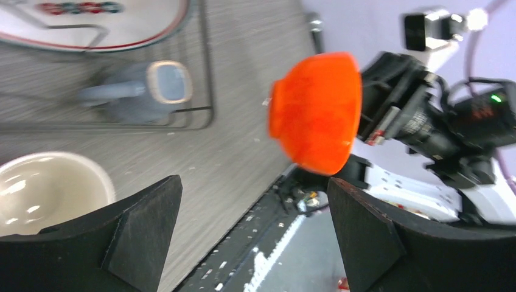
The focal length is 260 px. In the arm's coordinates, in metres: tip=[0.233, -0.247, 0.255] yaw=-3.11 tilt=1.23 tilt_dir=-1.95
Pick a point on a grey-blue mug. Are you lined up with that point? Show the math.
Grey-blue mug: pixel (145, 91)
Spot straight below the gripper: (102, 185)
Error right in the image ≈ -0.006 m (measured in the arm's xy plane; from this camera angle, the point appears right of the landing spot)
Error up in the image ≈ 0.085 m
Image right, in the arm's axes = (cos(yaw), sin(yaw)) = (cos(-3.11), sin(-3.11)) = (-1.000, -0.032)
Image up, in the arm's axes = (-sin(yaw), cos(yaw)) = (0.032, -1.000)
Move = error right × image right + error up × image up = -0.006 × (-1.000, -0.032) + 0.085 × (0.032, -1.000) = (0.009, -0.085) m
Target = tip + move = (0.233, -0.247) + (0.009, -0.085) = (0.242, -0.332) m
Distance to move = √(0.009² + (-0.085)²) = 0.085 m
Lined up (within 0.02 m)? 0.085 ≥ 0.02, so no
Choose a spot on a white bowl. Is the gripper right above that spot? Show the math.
White bowl: pixel (56, 185)
Spot straight below the gripper: (102, 185)
Error right in the image ≈ -0.045 m
Error up in the image ≈ -0.002 m
Image right, in the arm's axes = (cos(yaw), sin(yaw)) = (cos(-3.11), sin(-3.11)) = (-1.000, -0.032)
Image up, in the arm's axes = (-sin(yaw), cos(yaw)) = (0.032, -1.000)
Move = error right × image right + error up × image up = -0.045 × (-1.000, -0.032) + (-0.002) × (0.032, -1.000) = (0.045, 0.003) m
Target = tip + move = (0.233, -0.247) + (0.045, 0.003) = (0.278, -0.244) m
Distance to move = √(0.045² + 0.003²) = 0.045 m
Lined up (within 0.02 m)? 0.045 ≥ 0.02, so no
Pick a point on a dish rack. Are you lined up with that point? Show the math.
Dish rack: pixel (44, 75)
Spot straight below the gripper: (102, 185)
Error right in the image ≈ -0.069 m
Error up in the image ≈ 0.111 m
Image right, in the arm's axes = (cos(yaw), sin(yaw)) = (cos(-3.11), sin(-3.11)) = (-1.000, -0.032)
Image up, in the arm's axes = (-sin(yaw), cos(yaw)) = (0.032, -1.000)
Move = error right × image right + error up × image up = -0.069 × (-1.000, -0.032) + 0.111 × (0.032, -1.000) = (0.073, -0.109) m
Target = tip + move = (0.233, -0.247) + (0.073, -0.109) = (0.306, -0.356) m
Distance to move = √(0.073² + (-0.109)²) = 0.131 m
Lined up (within 0.02 m)? 0.131 ≥ 0.02, so no
